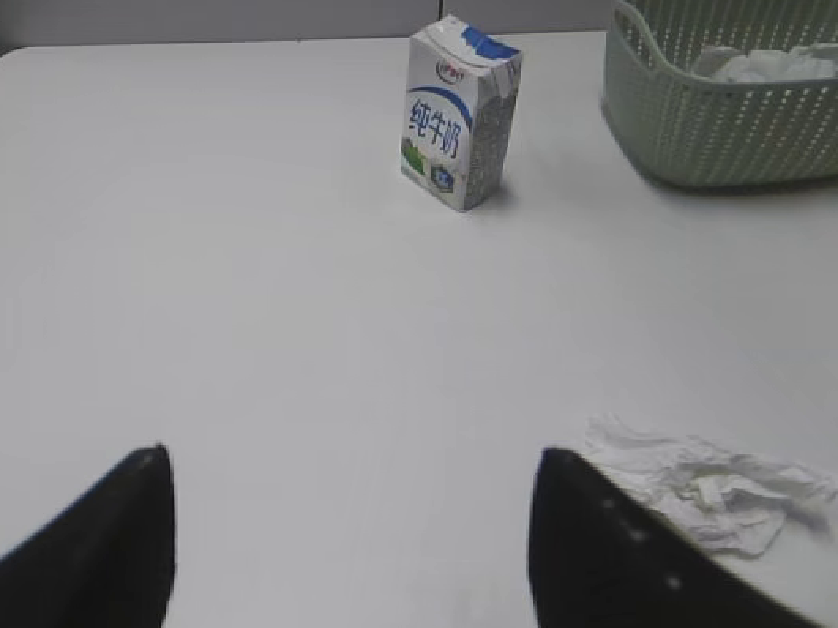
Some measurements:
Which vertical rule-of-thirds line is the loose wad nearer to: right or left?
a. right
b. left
a

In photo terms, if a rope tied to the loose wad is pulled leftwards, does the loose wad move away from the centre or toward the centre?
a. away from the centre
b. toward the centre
b

